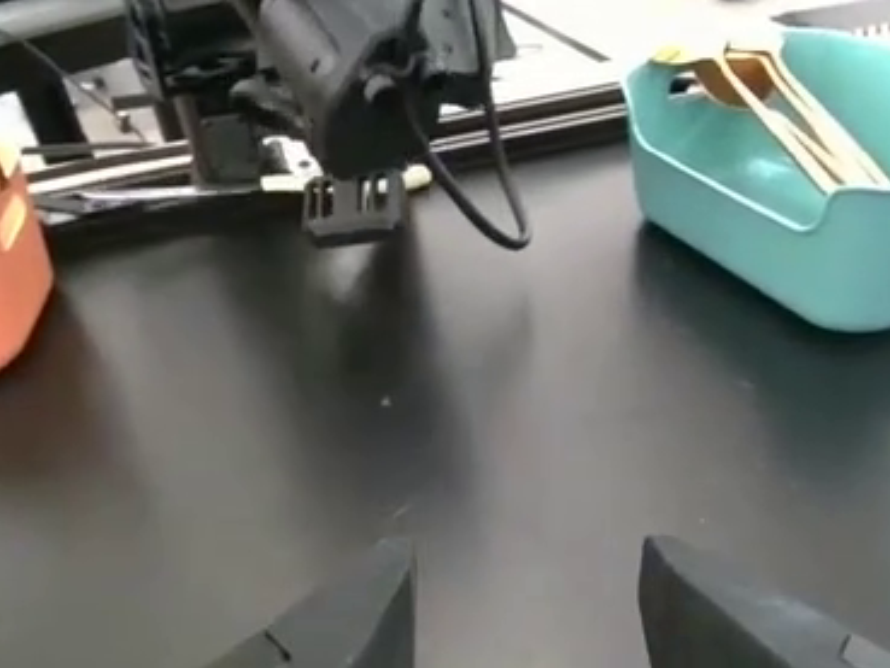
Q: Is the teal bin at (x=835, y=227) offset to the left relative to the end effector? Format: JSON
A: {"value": false}
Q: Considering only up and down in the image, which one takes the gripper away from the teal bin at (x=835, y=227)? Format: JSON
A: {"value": "down"}
